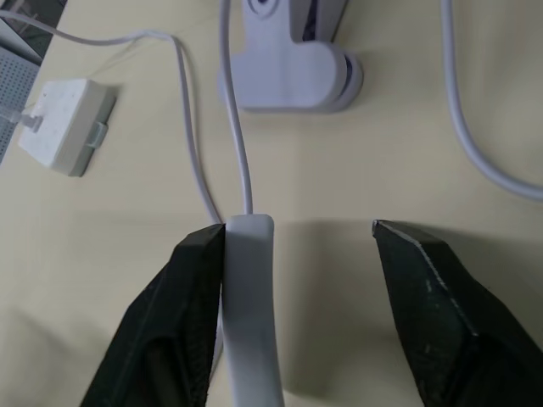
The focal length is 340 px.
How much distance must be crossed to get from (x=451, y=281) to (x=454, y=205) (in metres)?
0.035

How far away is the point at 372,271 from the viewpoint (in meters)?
0.099

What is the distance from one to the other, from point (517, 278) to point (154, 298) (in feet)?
0.274

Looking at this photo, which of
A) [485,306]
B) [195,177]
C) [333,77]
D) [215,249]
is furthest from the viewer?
[195,177]

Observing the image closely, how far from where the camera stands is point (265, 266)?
0.302ft

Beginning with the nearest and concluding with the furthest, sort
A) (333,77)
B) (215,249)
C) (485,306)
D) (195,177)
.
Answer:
1. (485,306)
2. (215,249)
3. (333,77)
4. (195,177)

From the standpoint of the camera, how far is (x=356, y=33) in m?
0.131

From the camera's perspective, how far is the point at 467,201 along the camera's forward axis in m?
0.091

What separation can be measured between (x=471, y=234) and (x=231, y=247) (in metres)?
0.064

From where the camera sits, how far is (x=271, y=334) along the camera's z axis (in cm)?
8.9

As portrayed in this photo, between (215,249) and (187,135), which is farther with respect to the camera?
(187,135)

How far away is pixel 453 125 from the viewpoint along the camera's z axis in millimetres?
99

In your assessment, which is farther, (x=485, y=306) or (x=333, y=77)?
(x=333, y=77)

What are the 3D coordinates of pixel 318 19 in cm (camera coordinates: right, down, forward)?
(2.0, -7.1, 12.8)

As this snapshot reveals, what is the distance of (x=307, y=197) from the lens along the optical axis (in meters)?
0.123

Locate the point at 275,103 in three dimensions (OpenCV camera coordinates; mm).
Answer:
(3, -39, 132)

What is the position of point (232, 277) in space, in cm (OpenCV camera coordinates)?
(-0.9, 2.0, 9.0)

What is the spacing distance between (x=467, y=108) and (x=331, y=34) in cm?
6.4

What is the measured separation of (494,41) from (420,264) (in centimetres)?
7.5

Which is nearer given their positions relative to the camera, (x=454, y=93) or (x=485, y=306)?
(x=485, y=306)

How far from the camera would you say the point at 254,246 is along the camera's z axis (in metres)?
0.093

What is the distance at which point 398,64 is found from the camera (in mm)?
116

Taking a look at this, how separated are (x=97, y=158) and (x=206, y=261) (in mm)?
243
